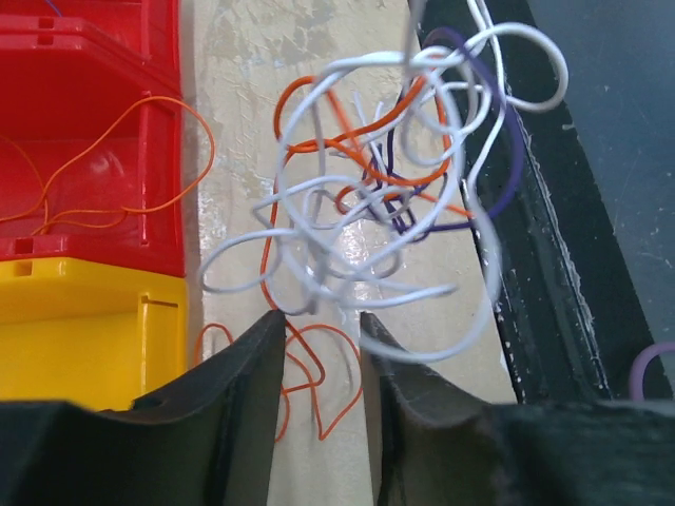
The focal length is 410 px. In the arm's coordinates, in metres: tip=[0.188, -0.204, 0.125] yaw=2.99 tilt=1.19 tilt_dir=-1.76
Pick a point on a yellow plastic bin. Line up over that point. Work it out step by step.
Yellow plastic bin: pixel (92, 332)
Where the gripper would land: (309, 358)
Offset right in the image ≈ -0.127 m
Offset up in the image ≈ 0.011 m
Image right, in the arm's axes = (cos(yaw), sin(yaw)) = (cos(2.99), sin(2.99)) = (-0.989, 0.151)
Image up, in the arm's axes = (-sin(yaw), cos(yaw)) = (-0.151, -0.989)
Move = offset right × image right + offset up × image up = -0.127 × (-0.989, 0.151) + 0.011 × (-0.151, -0.989) = (0.124, -0.030) m
New position = tip + move = (0.188, -0.204) + (0.124, -0.030) = (0.312, -0.234) m
Length of the move = √(0.124² + (-0.030)²) = 0.128 m
Lined up already (within 0.02 m)? 0.128 ≥ 0.02, so no
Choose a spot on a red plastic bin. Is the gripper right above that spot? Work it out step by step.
Red plastic bin: pixel (71, 86)
Where the gripper would land: (309, 358)
Offset right in the image ≈ -0.141 m
Offset up in the image ≈ 0.139 m
Image right, in the arm's axes = (cos(yaw), sin(yaw)) = (cos(2.99), sin(2.99)) = (-0.989, 0.151)
Image up, in the arm's axes = (-sin(yaw), cos(yaw)) = (-0.151, -0.989)
Move = offset right × image right + offset up × image up = -0.141 × (-0.989, 0.151) + 0.139 × (-0.151, -0.989) = (0.118, -0.159) m
New position = tip + move = (0.188, -0.204) + (0.118, -0.159) = (0.306, -0.363) m
Length of the move = √(0.118² + (-0.159)²) = 0.198 m
Lined up (within 0.02 m)? 0.198 ≥ 0.02, so no
